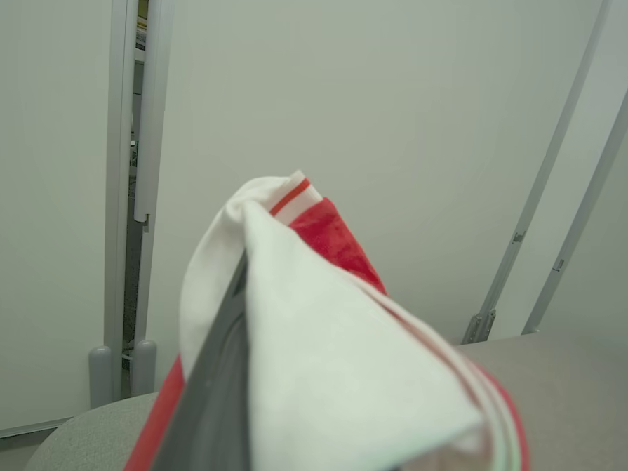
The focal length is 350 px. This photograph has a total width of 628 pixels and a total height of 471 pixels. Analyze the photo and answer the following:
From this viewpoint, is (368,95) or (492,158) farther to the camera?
(492,158)

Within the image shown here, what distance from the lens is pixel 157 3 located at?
434mm

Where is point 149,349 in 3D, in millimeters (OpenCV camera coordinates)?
(-327, 226, 648)

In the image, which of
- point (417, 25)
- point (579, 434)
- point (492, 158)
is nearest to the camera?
point (579, 434)

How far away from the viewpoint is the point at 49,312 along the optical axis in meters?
0.522

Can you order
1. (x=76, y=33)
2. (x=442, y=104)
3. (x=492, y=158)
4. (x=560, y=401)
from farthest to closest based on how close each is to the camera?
(x=492, y=158)
(x=442, y=104)
(x=560, y=401)
(x=76, y=33)

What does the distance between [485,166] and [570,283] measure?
0.395 meters

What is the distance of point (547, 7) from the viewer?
811 mm

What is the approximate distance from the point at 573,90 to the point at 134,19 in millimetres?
1085

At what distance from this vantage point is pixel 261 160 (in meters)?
0.609

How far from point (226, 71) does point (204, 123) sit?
88mm

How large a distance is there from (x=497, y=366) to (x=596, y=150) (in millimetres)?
652

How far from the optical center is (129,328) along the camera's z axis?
2.048 ft

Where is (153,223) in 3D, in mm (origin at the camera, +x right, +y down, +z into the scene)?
(-275, -20, 557)

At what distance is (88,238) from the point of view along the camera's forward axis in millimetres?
512

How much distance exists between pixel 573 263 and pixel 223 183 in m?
0.945

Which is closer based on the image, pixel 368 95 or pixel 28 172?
pixel 28 172

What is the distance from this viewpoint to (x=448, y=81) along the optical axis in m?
0.750

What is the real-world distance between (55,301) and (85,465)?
0.311m

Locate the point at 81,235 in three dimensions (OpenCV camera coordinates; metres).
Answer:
(-0.372, 0.000, 0.505)

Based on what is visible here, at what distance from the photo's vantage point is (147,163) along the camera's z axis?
51.6 cm

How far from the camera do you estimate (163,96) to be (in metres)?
0.488

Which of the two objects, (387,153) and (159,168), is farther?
(387,153)
